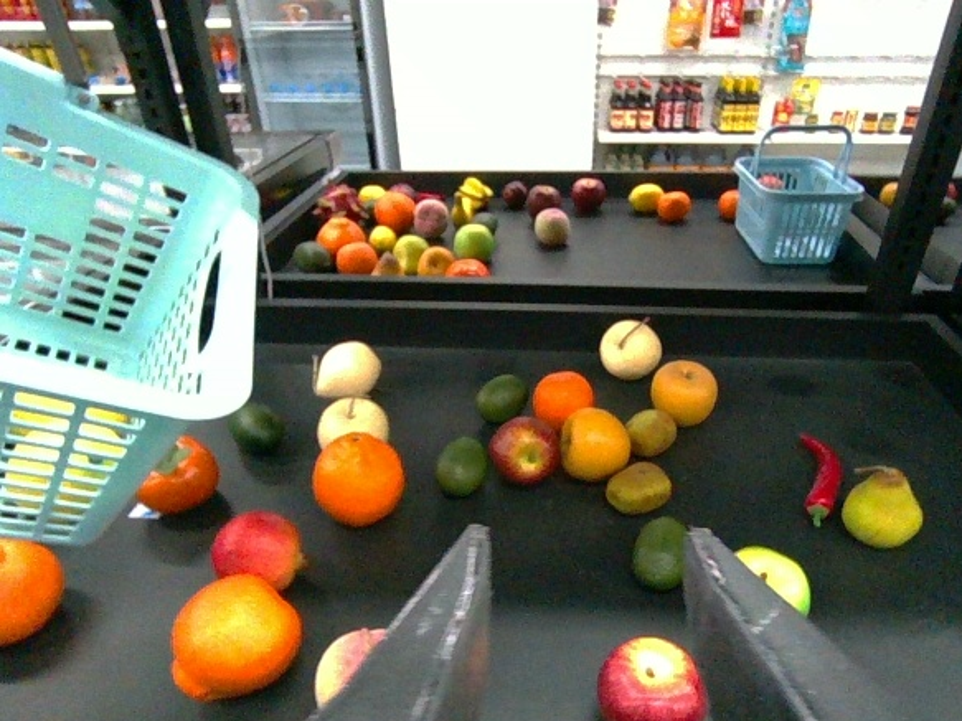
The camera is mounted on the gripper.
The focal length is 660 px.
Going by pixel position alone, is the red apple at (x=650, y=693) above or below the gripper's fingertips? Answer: below
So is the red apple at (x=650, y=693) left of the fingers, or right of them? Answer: right
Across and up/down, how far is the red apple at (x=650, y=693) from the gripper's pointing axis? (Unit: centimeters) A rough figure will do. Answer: right 8 cm, down 36 cm
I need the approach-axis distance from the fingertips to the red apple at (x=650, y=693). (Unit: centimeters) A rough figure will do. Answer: 23 cm
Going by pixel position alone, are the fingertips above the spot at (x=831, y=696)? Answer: yes
